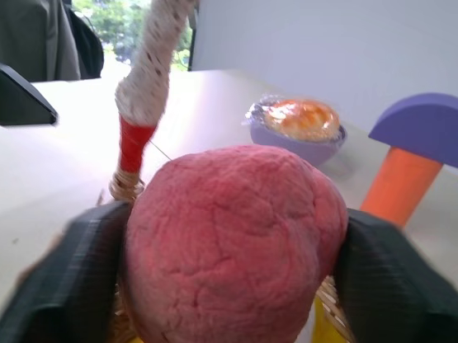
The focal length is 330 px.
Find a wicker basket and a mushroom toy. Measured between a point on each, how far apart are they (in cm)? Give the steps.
Wicker basket: at (121, 188), depth ≈ 16.4 cm
Mushroom toy: at (413, 157), depth ≈ 31.2 cm
Gap across the image ≈ 25.4 cm
Depth gap = 31.2 − 16.4 = 14.8 cm
Straight-line distance = √(gap across the image² + depth gap²) = √(25.4² + 14.8²) = 29.4 cm
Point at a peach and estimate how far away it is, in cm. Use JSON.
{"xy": [230, 260], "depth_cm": 6.5}
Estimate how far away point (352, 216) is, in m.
0.08
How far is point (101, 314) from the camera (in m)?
0.07
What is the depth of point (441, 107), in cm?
28.5
